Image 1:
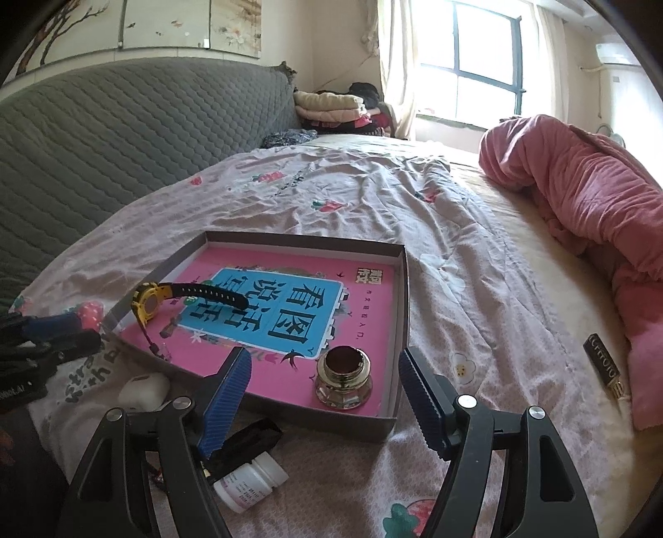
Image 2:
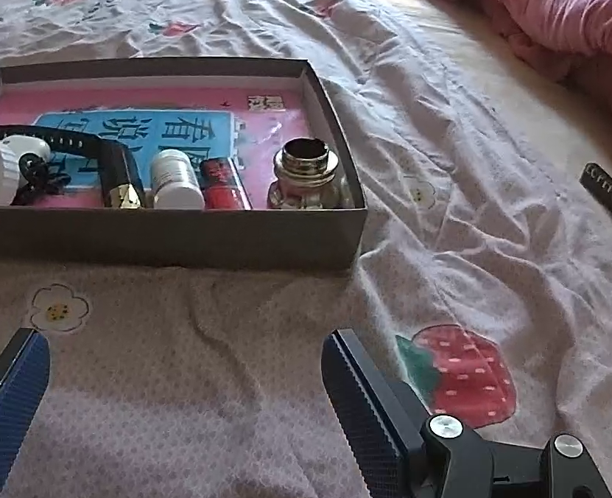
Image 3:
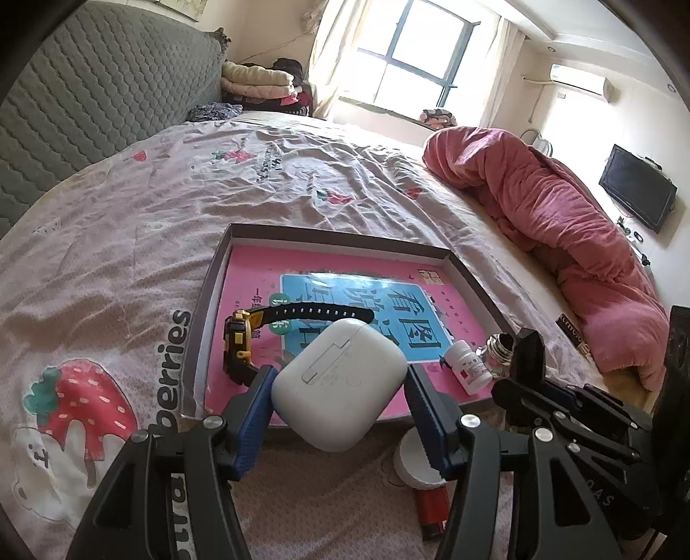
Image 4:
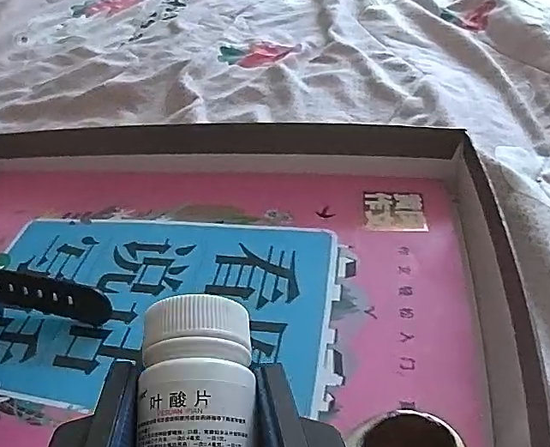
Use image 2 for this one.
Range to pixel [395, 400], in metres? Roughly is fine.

0.09 m

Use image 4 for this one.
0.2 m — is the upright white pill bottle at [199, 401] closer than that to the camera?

yes

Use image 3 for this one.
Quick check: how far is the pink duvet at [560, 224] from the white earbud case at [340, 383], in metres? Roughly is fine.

0.65 m

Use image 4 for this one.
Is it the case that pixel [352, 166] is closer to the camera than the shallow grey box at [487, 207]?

no

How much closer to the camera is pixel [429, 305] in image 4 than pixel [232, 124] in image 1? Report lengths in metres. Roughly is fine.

0.80 m

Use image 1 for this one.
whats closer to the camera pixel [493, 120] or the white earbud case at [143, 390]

the white earbud case at [143, 390]

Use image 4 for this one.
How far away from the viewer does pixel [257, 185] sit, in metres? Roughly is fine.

0.29 m

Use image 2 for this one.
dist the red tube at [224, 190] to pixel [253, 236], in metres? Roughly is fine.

0.05 m

